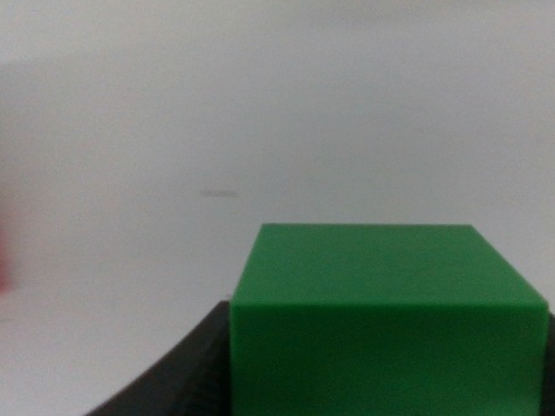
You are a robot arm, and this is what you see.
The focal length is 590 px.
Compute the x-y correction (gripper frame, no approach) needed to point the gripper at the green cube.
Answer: Approximately 0.2 centimetres to the right and 1.6 centimetres up.
